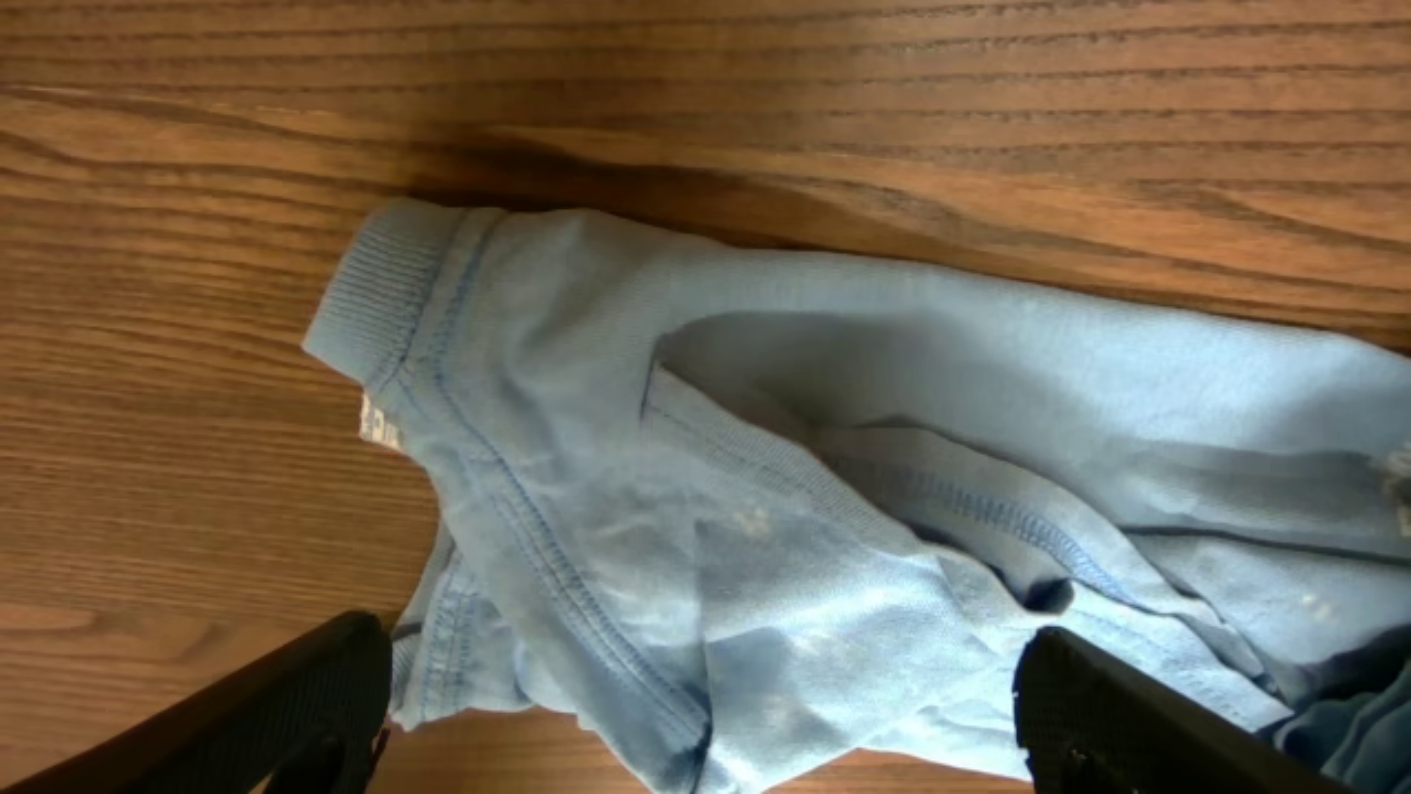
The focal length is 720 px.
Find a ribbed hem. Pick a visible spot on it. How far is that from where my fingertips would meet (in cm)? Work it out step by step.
Where the fingertips would meet: pixel (700, 652), depth ≈ 9.5 cm
Ribbed hem: pixel (380, 287), depth ≈ 14.5 cm
Ahead = object depth − fingertip depth = 14.5 − 9.5 = 5.0 cm
Right of the fingertips ≈ -6.5 cm
Down from the fingertips ≈ -5.6 cm
Total distance = √(ahead² + right² + down²) = √(5.0² + (-6.5)² + (-5.6)²) = 9.9 cm
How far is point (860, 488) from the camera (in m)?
0.17
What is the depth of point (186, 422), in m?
0.20
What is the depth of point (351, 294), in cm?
14.5
